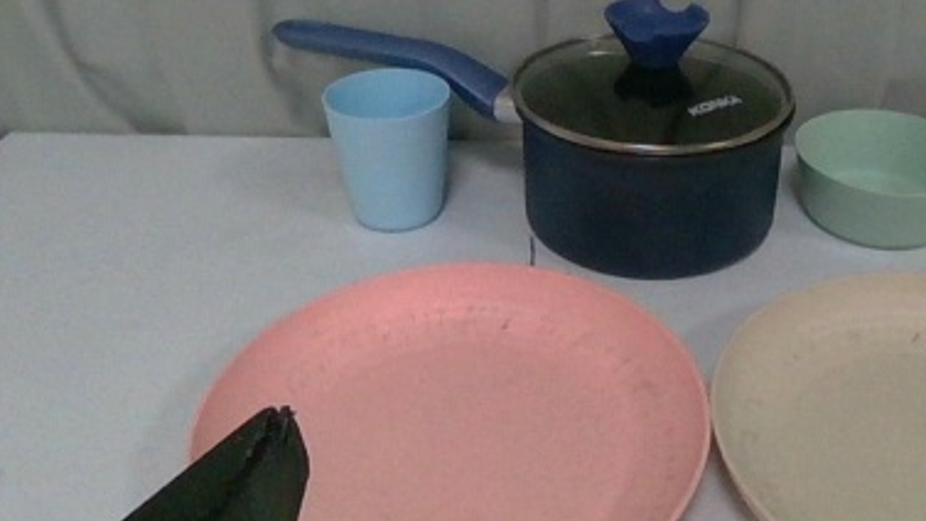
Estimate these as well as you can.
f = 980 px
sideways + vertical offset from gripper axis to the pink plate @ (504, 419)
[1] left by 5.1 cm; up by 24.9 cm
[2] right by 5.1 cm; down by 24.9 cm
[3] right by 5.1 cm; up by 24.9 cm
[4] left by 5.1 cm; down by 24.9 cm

[4] left by 5.1 cm; down by 24.9 cm

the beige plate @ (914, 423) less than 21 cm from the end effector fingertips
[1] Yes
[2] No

[2] No

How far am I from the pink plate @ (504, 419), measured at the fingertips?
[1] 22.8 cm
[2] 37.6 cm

[2] 37.6 cm

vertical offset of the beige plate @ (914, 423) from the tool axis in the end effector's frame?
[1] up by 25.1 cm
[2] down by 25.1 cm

[2] down by 25.1 cm

